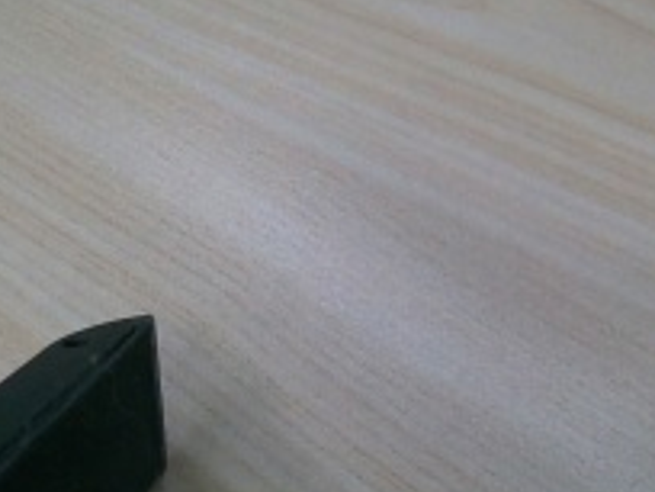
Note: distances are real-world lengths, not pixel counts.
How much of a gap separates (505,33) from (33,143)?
0.304ft

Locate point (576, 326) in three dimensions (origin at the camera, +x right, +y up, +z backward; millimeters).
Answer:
(39, -13, -106)

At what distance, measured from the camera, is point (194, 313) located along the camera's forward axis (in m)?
0.114

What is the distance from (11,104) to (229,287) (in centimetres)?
6.0

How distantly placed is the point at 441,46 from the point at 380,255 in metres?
0.049

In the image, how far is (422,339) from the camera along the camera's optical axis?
10.8 cm

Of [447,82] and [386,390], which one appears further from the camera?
[447,82]

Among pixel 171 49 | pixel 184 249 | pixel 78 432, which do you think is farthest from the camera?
pixel 171 49

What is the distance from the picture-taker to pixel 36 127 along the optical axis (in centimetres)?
13.7

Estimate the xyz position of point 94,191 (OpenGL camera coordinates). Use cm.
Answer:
(-4.0, 0.9, -12.8)

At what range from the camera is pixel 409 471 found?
9.7 centimetres

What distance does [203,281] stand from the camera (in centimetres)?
11.7

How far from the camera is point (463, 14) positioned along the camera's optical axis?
0.473 ft

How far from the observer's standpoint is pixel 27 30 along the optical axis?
0.151 metres

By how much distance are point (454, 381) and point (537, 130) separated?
5.2cm

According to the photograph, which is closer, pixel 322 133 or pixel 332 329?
pixel 332 329

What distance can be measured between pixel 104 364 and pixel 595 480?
6.7 centimetres

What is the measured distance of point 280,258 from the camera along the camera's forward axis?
117 millimetres

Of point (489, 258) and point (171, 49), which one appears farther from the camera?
point (171, 49)

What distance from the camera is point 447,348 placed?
0.106 m

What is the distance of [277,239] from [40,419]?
61 millimetres

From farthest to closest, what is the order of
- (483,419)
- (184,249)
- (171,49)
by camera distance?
(171,49)
(184,249)
(483,419)

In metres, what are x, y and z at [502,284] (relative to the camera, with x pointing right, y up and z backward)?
(0.029, -0.006, -0.111)
